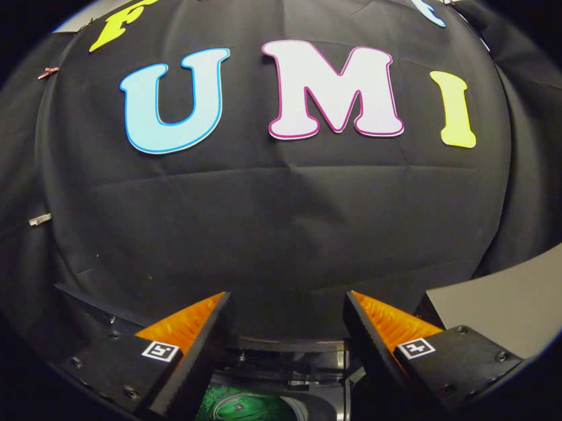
From the camera, how far is pixel (331, 121)?
A. 0.67 meters B. 0.46 meters
Answer: B. 0.46 meters
What distance separates pixel (154, 155) from the camera?
A. 0.47 meters B. 0.96 meters
Answer: A. 0.47 meters
Next, the distance between the wall seen at (271, 220) and pixel (168, 219).
A. 0.08 meters B. 0.49 meters C. 0.15 meters D. 0.27 meters
Answer: D. 0.27 meters
So how far away from us is the wall seen at (271, 220) in this picture?
A. 0.54 meters B. 0.25 meters C. 0.12 meters
Answer: A. 0.54 meters
Which is further into the scene, pixel (368, 359) or pixel (132, 175)?
A. pixel (132, 175) B. pixel (368, 359)
Answer: A. pixel (132, 175)
How far away from the viewer does pixel (168, 219) sit?
A. 0.52 meters B. 0.30 meters
Answer: A. 0.52 meters
What's the z-distance of pixel (241, 148) from the camera?
A. 0.48 meters B. 0.23 meters
Answer: A. 0.48 meters
